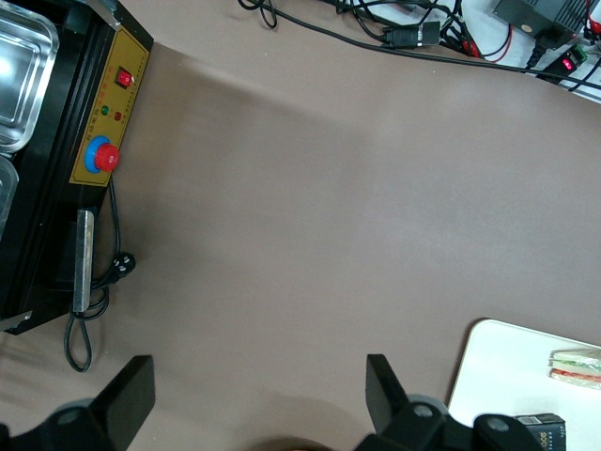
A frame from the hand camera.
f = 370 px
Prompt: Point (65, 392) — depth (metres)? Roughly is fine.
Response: approximately 0.60 m

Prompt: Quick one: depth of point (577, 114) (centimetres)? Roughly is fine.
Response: approximately 58 cm

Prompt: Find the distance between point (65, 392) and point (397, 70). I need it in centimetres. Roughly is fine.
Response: approximately 75 cm

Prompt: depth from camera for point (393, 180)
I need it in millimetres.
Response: approximately 578 mm

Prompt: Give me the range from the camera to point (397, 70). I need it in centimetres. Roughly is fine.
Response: approximately 57 cm

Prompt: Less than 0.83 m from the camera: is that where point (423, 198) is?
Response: yep

